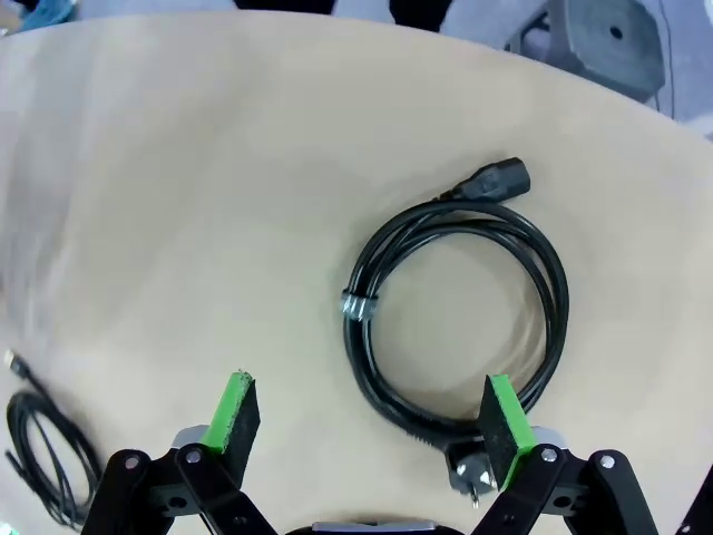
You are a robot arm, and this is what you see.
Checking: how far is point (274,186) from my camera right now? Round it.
Approximately 25 cm
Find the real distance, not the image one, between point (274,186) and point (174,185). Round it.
Approximately 7 cm
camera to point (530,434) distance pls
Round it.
Approximately 10 cm
